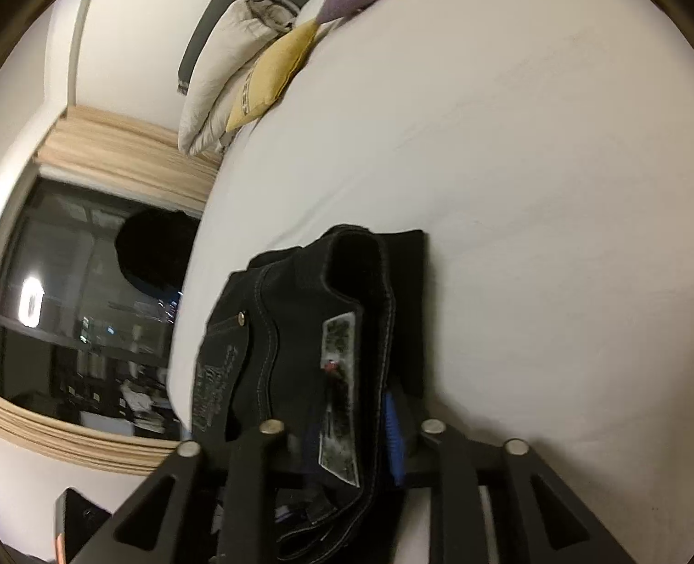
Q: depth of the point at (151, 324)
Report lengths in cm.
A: Around 193.8 cm.
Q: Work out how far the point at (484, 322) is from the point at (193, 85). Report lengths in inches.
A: Roughly 67.5 in in a straight line.
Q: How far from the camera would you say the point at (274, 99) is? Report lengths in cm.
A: About 68.5 cm.
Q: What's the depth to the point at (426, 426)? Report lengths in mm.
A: It's roughly 76 mm from the lens.
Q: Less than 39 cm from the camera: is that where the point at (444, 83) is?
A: Yep.
